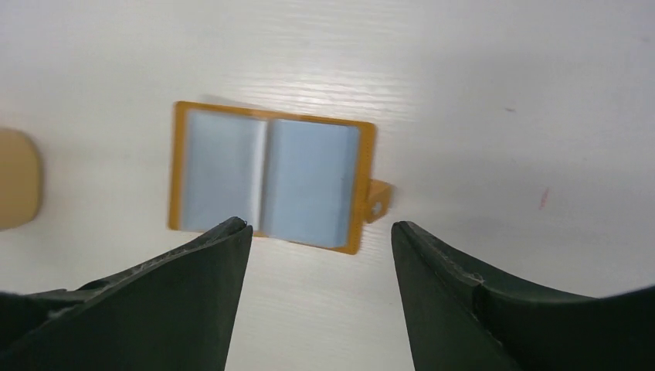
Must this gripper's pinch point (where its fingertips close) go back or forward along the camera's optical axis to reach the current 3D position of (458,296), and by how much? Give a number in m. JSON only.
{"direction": "back", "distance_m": 0.072}

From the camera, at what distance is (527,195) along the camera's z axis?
0.235 metres

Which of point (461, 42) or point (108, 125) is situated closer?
point (461, 42)

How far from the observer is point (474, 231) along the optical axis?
0.808 feet

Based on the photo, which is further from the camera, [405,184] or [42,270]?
[42,270]

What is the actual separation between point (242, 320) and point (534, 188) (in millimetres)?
262

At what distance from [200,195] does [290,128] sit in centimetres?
8.8

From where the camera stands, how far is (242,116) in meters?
0.259

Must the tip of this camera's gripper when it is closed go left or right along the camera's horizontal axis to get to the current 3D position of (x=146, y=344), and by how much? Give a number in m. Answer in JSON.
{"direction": "left", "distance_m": 0.033}

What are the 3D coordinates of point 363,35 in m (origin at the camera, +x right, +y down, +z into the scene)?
(0.029, -0.109, 0.245)

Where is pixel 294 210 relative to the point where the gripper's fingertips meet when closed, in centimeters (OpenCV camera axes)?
(-2.1, 0.3, 11.4)

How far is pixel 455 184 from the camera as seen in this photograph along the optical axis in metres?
0.245

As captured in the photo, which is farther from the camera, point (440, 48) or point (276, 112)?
point (276, 112)

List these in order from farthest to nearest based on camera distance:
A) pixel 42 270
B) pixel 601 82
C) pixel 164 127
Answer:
1. pixel 42 270
2. pixel 164 127
3. pixel 601 82

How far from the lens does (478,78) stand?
9.13 inches

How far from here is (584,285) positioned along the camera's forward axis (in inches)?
9.24

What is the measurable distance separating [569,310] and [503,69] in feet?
0.742

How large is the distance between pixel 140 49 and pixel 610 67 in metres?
0.356

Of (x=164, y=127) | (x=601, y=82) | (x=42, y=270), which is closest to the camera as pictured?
(x=601, y=82)

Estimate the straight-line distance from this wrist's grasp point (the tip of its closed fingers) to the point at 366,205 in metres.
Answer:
0.111

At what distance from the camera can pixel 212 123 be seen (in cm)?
25.4

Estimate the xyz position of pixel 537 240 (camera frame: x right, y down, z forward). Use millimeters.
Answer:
(153, 41, 238)

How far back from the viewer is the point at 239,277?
0.445 ft

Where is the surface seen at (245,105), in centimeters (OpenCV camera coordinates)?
(-6.5, -6.4, 27.3)

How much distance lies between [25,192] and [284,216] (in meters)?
0.260

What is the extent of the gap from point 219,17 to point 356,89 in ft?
0.416

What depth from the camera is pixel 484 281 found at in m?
0.077
